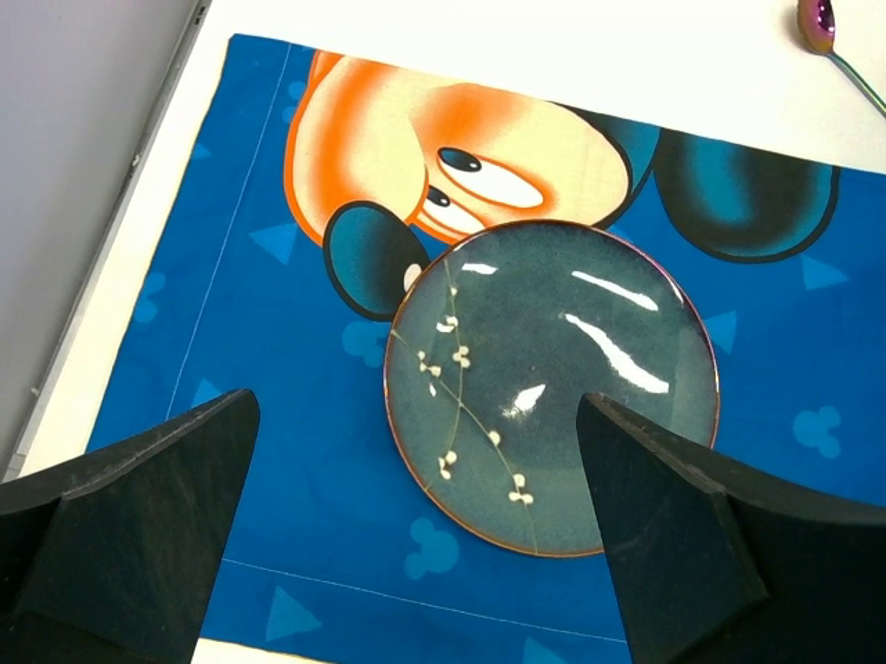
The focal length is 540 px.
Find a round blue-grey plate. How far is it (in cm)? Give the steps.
Position in the image: (553, 400)
Edges: (427, 493), (661, 268)
Size in the image = √((661 - 427)² + (493 - 268)²) = 325 px
Real size ≈ 21.2 cm
Depth = focal length × real size / size in the image = 540 × 21.2 / 325 = 35.2 cm
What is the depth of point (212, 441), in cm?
12.1
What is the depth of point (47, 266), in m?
0.375
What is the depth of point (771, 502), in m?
0.071
